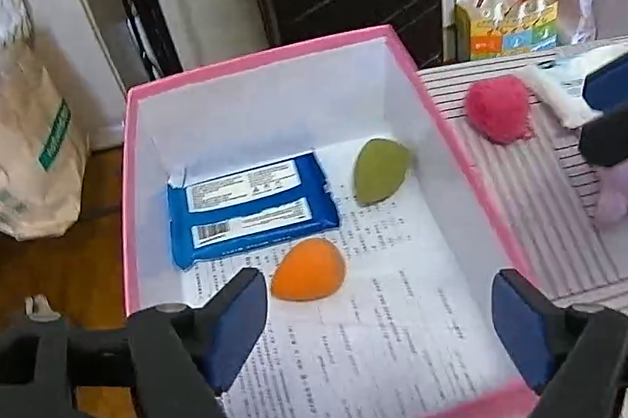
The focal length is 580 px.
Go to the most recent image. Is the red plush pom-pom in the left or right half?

right

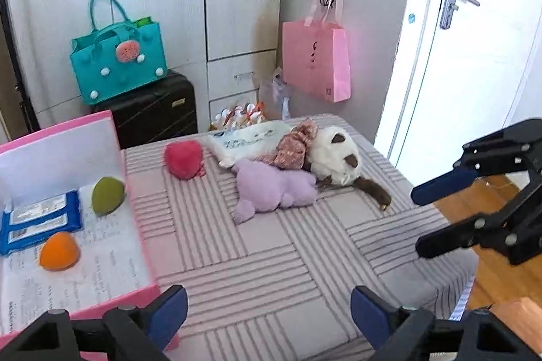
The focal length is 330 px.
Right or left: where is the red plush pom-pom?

left

